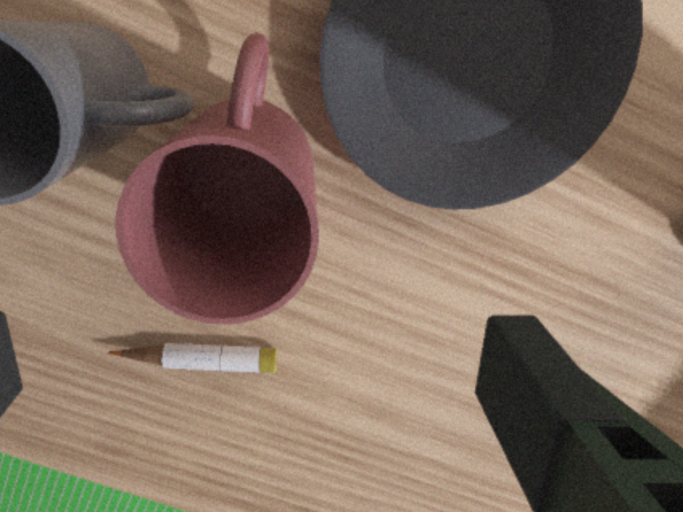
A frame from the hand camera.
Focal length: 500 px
which of the marker at [205, 356] and the point at [413, 435] does the camera see from farther away
Answer:
The point at [413, 435].
which of the mug at [224, 206] and the point at [82, 126] does the camera see from farther away
Answer:
The mug at [224, 206].
which of the plate at [480, 41] and the point at [458, 309] does the camera see from farther away
Answer:
The point at [458, 309].
which of the point at [656, 290] and the point at [68, 185] does the camera see from farther away
Answer:
The point at [656, 290].
Check: the point at [469, 253] nearer than 10 inches to camera? Answer yes or no.
Answer:
No.
Give the depth of the point at [274, 412] relative to the camera. Answer in inches. No need to be exact.
Answer:
15 inches.
Measure how far the mug at [224, 206] and the plate at [480, 41] are from each other. Answer in inches. No need to be exact.
Answer:
7 inches.
Please compute the straight-line distance between the marker at [205, 356] and the point at [68, 185]. Answer in inches. No need to be exact.
Answer:
6 inches.
